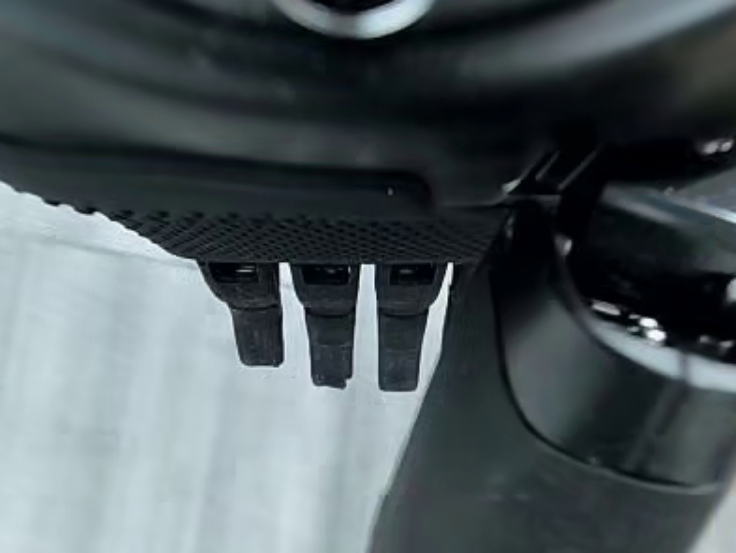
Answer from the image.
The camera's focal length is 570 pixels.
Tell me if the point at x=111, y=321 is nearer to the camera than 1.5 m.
Yes.

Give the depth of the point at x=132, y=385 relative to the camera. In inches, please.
It's roughly 23.2 in from the lens.

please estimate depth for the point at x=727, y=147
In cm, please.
The depth is 5.5 cm.

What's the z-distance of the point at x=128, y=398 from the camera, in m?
I'd estimate 0.586 m.

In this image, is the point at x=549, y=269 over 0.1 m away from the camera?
No.

